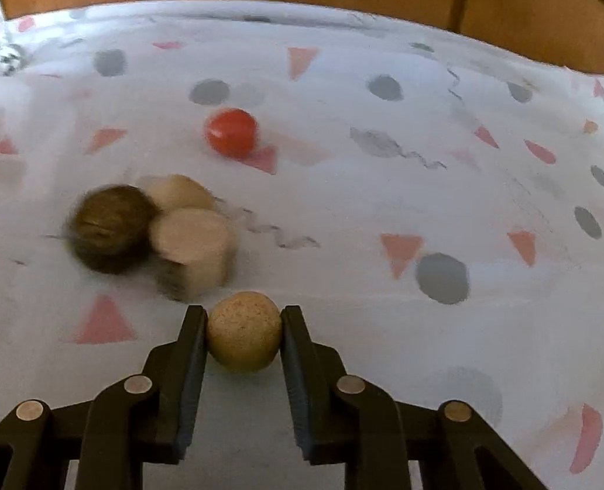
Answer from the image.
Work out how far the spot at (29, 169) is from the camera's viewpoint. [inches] 6.8
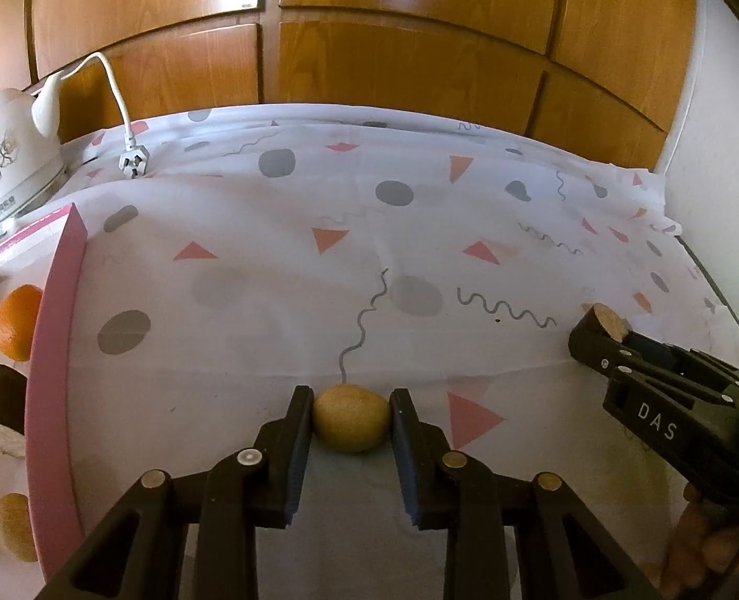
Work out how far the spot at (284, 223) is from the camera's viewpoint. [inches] 7.9
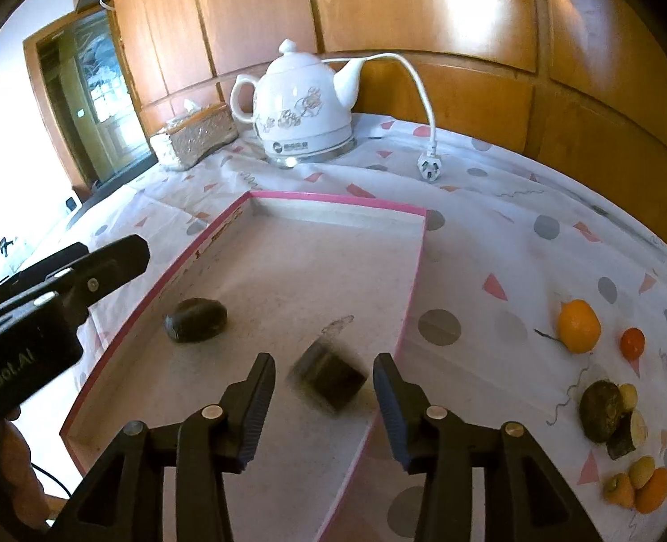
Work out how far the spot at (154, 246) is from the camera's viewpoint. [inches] 11.6
